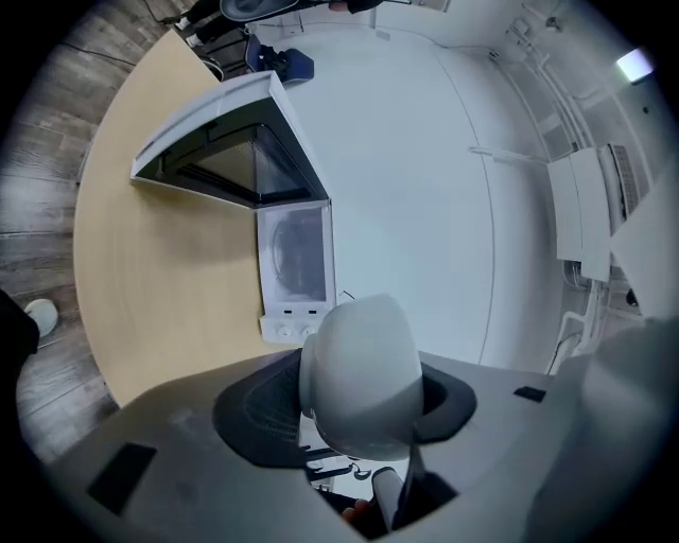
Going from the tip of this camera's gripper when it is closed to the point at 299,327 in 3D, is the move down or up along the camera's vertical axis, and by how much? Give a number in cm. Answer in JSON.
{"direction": "down", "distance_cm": 10.2}

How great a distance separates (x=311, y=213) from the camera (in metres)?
0.43

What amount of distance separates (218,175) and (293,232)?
0.849ft

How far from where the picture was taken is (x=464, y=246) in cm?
89.9

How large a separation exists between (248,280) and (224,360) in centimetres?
21.4

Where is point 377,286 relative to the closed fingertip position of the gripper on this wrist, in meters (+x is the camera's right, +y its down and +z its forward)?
(0.208, 0.048, 0.850)

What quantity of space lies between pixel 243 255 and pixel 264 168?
0.26 m

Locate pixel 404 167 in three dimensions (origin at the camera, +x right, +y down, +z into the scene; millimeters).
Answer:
(393, -645, 860)

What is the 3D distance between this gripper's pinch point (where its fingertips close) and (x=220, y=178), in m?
0.31

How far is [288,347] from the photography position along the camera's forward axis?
624mm

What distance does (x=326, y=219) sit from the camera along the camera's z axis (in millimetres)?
419

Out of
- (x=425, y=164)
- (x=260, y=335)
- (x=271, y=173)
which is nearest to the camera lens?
(x=271, y=173)

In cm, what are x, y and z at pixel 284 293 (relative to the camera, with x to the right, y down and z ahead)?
(-16.9, 6.8, 45.8)

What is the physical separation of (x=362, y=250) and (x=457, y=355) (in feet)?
3.61

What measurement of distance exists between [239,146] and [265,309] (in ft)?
1.38

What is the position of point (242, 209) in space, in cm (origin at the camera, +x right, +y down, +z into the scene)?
(-26.8, -16.5, 37.7)

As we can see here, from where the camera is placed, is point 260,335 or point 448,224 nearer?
point 260,335

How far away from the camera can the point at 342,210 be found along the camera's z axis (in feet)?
3.00

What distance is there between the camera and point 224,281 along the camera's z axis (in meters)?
0.32

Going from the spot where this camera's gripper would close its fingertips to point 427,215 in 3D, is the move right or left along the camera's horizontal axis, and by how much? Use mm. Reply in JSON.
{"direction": "right", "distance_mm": 517}

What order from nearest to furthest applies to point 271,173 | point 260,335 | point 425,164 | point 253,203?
1. point 271,173
2. point 253,203
3. point 260,335
4. point 425,164

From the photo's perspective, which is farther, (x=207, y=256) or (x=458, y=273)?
(x=458, y=273)

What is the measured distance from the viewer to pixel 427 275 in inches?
36.79

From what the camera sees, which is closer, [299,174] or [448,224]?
[299,174]

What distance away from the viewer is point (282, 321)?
42.1 centimetres

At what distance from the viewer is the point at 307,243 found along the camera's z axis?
44.7 centimetres

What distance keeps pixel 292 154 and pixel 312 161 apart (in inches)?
1.46
